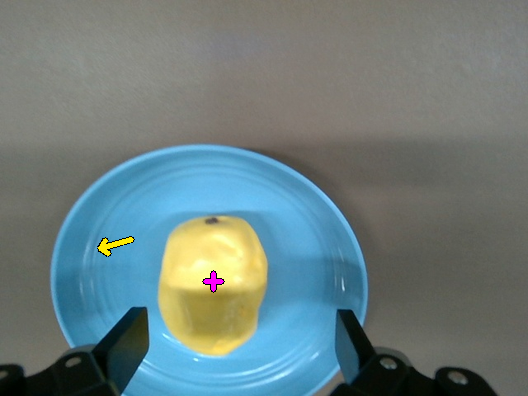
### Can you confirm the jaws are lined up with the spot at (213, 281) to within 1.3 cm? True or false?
False.

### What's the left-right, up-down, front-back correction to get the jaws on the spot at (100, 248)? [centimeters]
9.7 cm left, 2.2 cm up and 4.8 cm forward.

